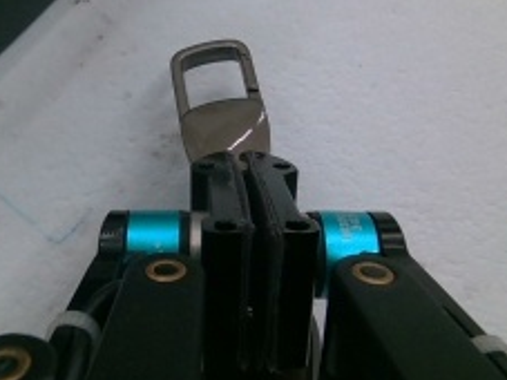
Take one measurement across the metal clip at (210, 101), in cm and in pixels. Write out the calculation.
Physical span ≈ 1.9 cm
Edge pixels: (177, 107), (258, 93)
Apparent span = √((258 - 177)² + (107 - 93)²) = 82 px
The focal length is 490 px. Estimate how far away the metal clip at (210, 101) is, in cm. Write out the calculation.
Distance = focal length × physical span / apparent span = 490 × 1.9 / 82 = 11.4 cm
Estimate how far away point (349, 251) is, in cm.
8.2
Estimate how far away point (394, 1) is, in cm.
15.3
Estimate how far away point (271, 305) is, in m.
0.08
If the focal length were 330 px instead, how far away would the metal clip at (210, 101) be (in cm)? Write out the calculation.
Distance = focal length × physical span / apparent span = 330 × 1.9 / 82 = 7.6 cm
